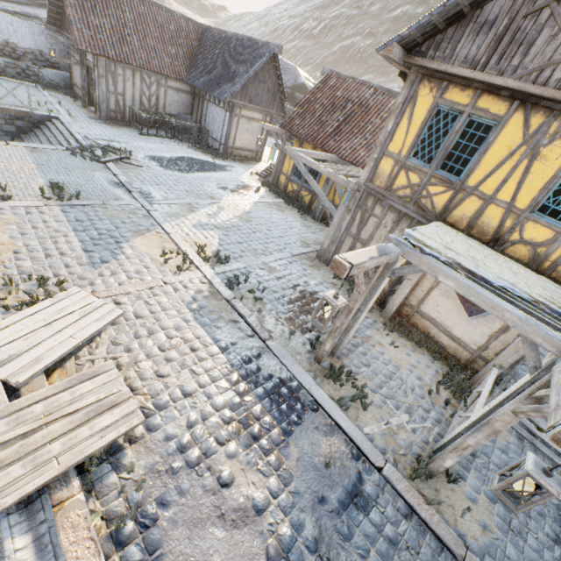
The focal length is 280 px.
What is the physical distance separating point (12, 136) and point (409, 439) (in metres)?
19.6

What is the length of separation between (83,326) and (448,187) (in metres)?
8.47

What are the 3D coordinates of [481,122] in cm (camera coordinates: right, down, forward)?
(447, -352, 624)

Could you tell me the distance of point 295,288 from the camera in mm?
8266

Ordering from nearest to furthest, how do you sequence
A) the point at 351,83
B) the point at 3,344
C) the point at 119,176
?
the point at 3,344 < the point at 119,176 < the point at 351,83

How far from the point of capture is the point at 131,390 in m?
4.50

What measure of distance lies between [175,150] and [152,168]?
3870 mm

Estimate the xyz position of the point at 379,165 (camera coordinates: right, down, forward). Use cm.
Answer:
(281, -329, 800)

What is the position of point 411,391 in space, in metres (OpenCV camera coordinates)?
(3.00, 2.54, 6.42)

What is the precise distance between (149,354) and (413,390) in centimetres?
573

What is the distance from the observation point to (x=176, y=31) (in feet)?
55.3

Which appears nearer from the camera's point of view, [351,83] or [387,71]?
[351,83]

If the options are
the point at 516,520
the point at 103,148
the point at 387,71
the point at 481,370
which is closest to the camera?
the point at 516,520

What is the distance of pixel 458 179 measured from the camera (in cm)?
675

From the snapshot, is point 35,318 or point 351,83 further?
point 351,83

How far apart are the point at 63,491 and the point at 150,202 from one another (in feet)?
27.9

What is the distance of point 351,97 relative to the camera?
41.5ft

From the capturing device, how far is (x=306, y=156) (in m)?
9.91

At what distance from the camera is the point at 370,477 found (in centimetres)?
459

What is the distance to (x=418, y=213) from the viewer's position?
7488 millimetres

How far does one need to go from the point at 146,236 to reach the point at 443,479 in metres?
8.79

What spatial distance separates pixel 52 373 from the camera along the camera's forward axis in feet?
14.2

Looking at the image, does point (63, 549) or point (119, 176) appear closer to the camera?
point (63, 549)
